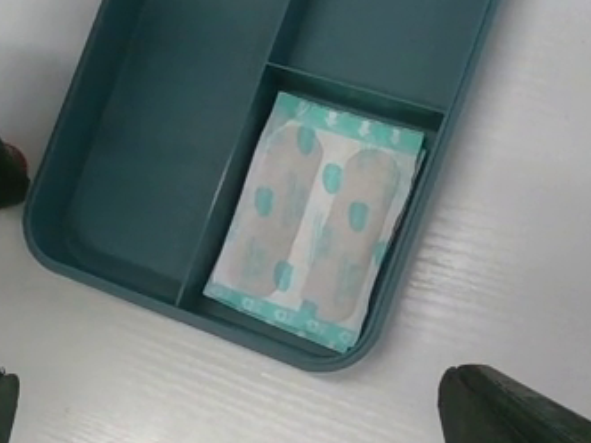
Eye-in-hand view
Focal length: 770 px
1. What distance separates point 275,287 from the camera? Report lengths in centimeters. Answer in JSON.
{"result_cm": 31.1}
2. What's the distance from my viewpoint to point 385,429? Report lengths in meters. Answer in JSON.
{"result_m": 0.301}
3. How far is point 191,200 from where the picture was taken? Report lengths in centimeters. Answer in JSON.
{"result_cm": 33.1}
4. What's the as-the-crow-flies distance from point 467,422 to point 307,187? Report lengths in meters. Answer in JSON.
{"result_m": 0.190}
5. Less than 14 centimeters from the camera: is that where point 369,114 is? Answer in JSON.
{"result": false}
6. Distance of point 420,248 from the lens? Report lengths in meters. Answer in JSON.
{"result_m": 0.310}
